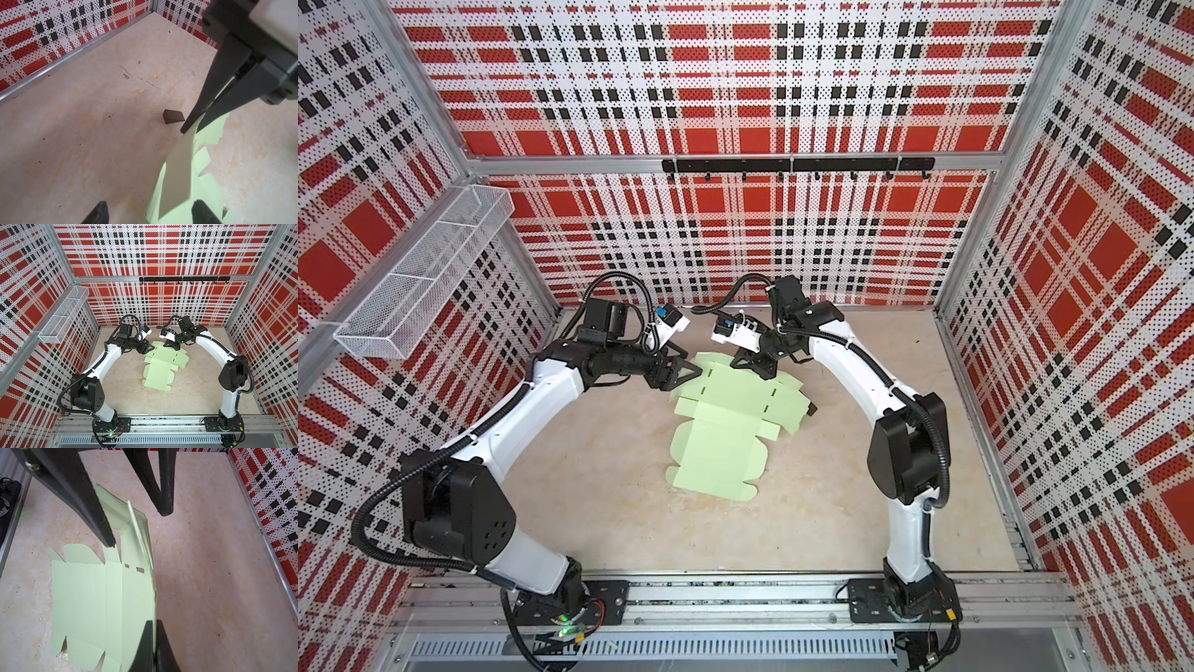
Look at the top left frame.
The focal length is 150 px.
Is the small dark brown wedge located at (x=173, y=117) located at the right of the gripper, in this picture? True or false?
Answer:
True.
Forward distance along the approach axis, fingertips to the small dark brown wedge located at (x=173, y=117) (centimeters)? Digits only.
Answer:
30.0
